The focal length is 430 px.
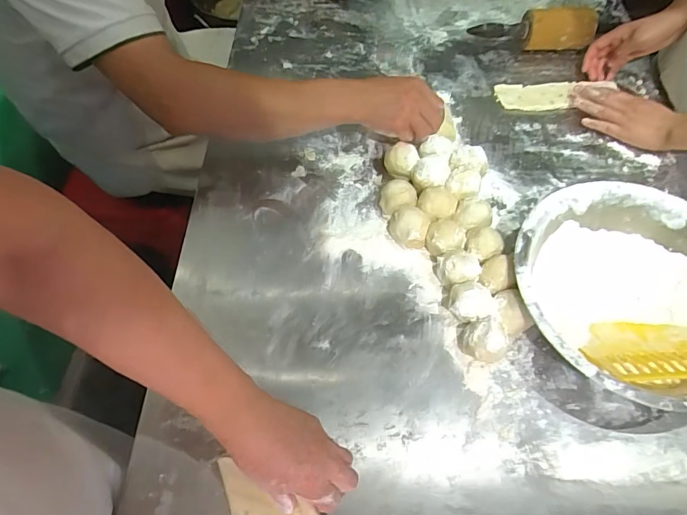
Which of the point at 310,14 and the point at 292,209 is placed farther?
the point at 310,14

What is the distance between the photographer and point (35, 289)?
302mm

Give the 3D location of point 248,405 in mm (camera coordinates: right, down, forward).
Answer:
(-82, 128, 374)

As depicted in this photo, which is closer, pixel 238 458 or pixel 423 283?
pixel 238 458

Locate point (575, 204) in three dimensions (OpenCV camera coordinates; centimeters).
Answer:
(30.3, -6.9, 56.2)

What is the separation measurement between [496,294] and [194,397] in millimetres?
362

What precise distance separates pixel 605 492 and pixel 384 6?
0.911 m

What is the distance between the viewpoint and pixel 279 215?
64.0cm

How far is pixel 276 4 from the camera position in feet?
3.047

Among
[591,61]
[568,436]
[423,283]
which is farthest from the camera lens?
[591,61]

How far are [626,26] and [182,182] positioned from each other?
875 mm

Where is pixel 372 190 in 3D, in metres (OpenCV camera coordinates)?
(0.045, -0.102, 0.659)

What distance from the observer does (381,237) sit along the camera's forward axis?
0.612 metres

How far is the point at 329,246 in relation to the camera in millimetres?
603

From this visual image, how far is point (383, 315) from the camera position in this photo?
55.8cm

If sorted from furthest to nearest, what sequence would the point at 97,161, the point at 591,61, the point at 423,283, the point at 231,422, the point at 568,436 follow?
1. the point at 97,161
2. the point at 591,61
3. the point at 423,283
4. the point at 568,436
5. the point at 231,422

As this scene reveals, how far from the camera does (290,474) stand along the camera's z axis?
1.246 ft

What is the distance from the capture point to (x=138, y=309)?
0.340 metres

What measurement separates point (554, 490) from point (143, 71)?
673 millimetres

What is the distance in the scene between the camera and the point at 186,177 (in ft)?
3.034

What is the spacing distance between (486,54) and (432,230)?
0.456 m

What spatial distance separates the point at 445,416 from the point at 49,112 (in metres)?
0.801
